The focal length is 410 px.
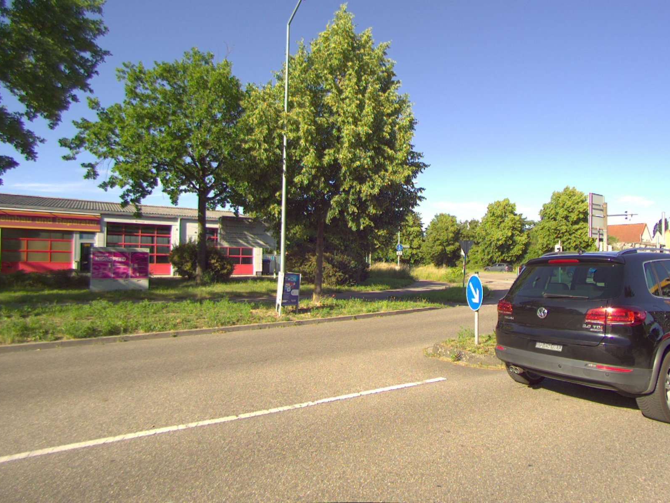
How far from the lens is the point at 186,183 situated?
67.6ft

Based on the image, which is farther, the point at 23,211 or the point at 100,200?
the point at 100,200

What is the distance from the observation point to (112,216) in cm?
2809

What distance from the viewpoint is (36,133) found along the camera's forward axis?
10085mm

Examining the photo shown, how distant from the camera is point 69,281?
17.8m

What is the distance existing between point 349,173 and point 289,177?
1.91m

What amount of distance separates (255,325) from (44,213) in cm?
2278

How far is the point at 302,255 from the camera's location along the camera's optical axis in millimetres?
22511

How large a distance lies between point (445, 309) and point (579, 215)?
183 feet

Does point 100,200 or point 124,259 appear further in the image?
point 100,200

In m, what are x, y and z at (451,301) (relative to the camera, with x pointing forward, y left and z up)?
(17.38, -4.98, -2.05)

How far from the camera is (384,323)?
1066cm

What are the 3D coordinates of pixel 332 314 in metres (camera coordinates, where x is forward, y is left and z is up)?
(11.82, 0.06, -1.73)

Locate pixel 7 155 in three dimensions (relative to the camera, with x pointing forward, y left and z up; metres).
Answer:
(16.54, 12.46, 3.51)

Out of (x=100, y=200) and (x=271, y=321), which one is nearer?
(x=271, y=321)

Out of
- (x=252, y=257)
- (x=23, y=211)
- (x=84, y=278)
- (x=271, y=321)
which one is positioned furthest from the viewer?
(x=252, y=257)

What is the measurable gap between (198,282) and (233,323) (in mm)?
9300

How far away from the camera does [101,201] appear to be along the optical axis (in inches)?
1251

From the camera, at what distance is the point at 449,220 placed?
78.7 metres

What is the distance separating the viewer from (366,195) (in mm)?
11923

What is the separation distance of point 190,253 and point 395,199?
11059 mm

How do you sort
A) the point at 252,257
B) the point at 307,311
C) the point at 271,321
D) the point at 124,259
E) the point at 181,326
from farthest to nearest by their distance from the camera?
the point at 252,257 → the point at 124,259 → the point at 307,311 → the point at 271,321 → the point at 181,326

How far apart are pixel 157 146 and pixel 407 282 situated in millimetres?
16749
